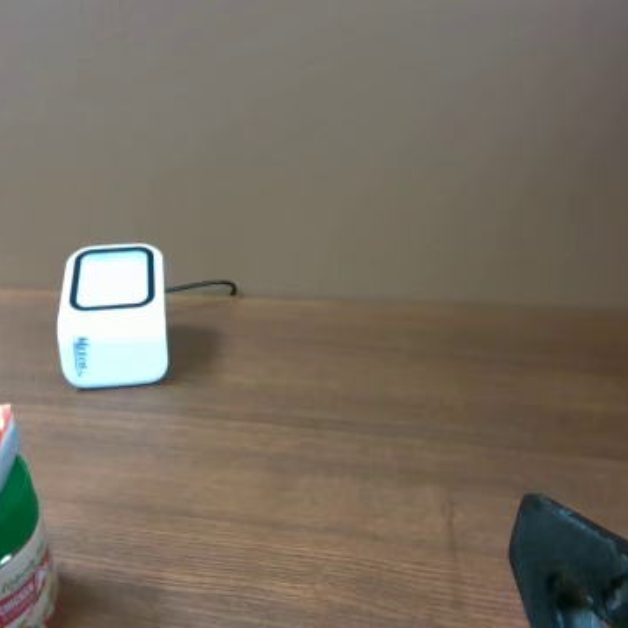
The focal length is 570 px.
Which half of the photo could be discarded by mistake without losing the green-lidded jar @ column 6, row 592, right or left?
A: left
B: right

B

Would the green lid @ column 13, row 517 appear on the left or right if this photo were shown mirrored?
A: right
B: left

A

